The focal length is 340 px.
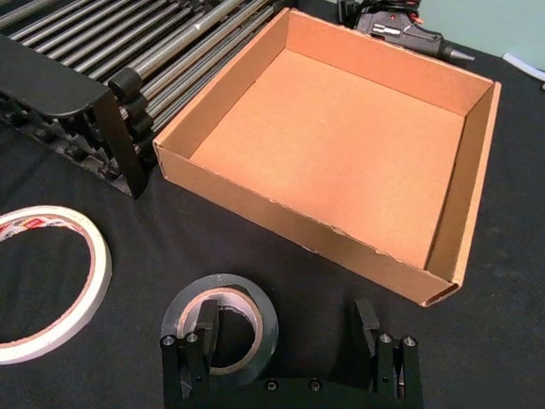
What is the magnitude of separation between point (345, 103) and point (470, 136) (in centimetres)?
10.8

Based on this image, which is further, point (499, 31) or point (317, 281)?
point (499, 31)

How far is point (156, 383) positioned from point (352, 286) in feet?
0.414

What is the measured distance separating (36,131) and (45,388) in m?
0.177

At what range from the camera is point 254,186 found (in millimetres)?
249

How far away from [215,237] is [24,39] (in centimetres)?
27.1

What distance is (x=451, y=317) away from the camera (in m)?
0.207

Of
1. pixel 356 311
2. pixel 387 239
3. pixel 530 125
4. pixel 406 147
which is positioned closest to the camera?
pixel 356 311

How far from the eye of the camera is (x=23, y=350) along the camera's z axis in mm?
173

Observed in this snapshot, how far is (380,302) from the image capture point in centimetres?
20.9

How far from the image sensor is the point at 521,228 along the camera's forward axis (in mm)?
246

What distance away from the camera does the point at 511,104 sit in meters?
0.323

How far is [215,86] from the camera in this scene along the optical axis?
24.9 cm

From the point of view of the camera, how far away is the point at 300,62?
332 mm

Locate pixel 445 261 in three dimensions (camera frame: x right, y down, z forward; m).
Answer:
(0.101, 0.031, 0.198)

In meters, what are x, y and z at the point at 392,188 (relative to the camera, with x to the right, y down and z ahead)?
(0.090, -0.016, 0.257)

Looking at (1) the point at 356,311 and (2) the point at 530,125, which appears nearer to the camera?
(1) the point at 356,311

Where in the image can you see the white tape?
(96, 254)
